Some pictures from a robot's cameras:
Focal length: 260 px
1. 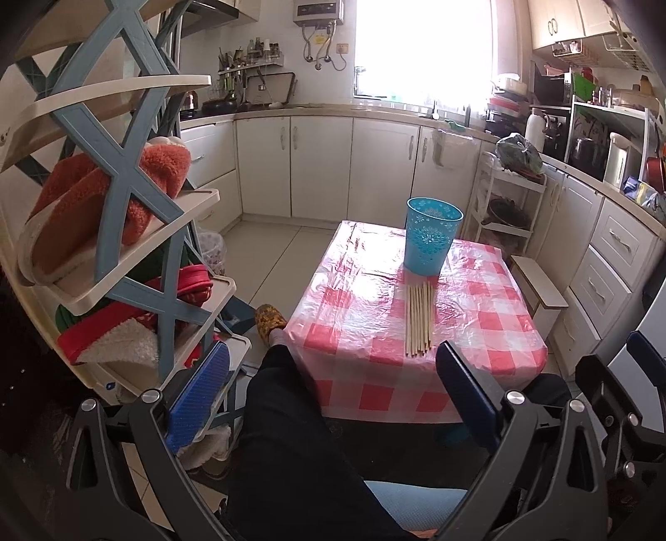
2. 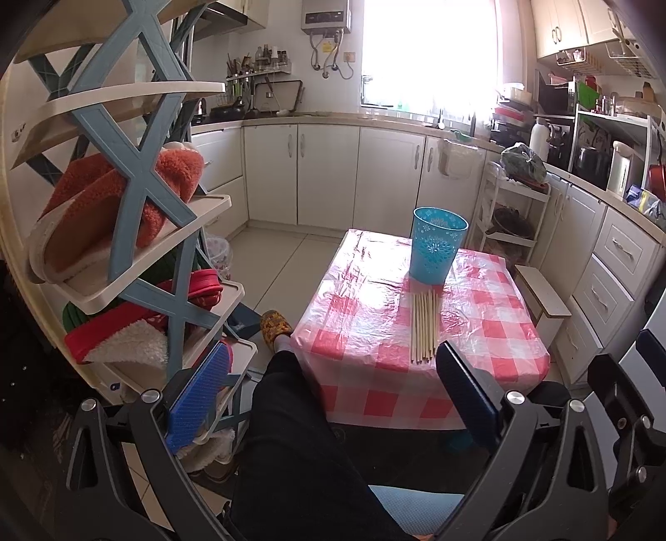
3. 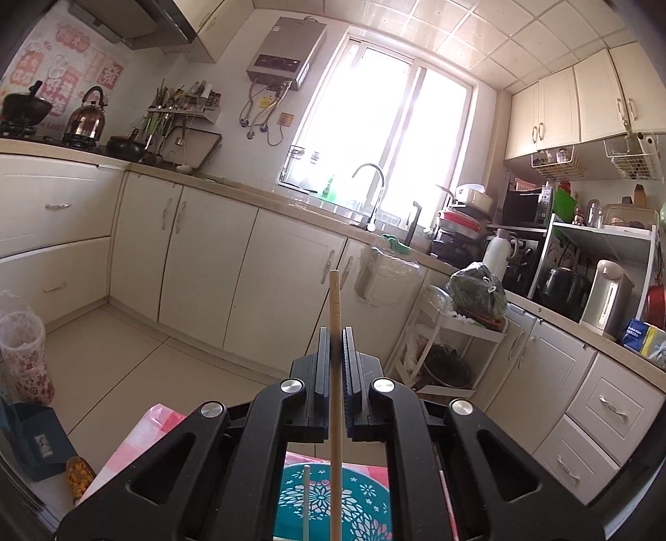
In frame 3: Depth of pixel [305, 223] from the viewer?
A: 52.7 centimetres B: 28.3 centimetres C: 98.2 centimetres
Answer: C
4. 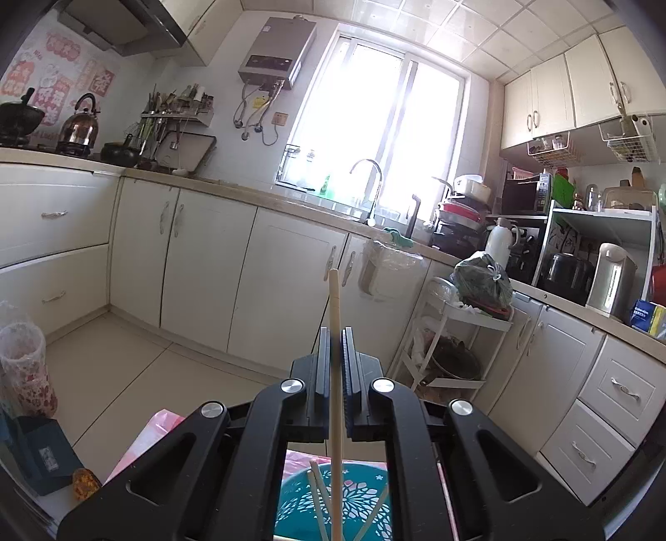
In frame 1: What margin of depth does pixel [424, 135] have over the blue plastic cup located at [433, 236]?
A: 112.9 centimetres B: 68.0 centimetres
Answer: B
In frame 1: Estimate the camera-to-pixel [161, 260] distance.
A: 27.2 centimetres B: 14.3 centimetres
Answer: A
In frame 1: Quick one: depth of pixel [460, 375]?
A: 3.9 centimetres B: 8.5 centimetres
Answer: B
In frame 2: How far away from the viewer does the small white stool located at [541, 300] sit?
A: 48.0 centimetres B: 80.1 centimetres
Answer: B
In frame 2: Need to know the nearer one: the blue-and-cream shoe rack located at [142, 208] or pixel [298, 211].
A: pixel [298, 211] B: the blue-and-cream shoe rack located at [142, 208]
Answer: B
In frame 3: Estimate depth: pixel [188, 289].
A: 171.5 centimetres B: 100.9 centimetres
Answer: B
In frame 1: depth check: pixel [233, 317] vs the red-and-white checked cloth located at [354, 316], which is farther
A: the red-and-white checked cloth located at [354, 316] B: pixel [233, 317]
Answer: B
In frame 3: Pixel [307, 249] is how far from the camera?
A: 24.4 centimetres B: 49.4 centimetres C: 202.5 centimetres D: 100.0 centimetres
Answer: D
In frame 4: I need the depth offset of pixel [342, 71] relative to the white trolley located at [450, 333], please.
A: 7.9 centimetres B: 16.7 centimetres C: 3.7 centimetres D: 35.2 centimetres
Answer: D
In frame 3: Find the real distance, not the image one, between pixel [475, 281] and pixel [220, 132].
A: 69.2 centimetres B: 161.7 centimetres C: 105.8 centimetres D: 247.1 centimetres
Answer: B
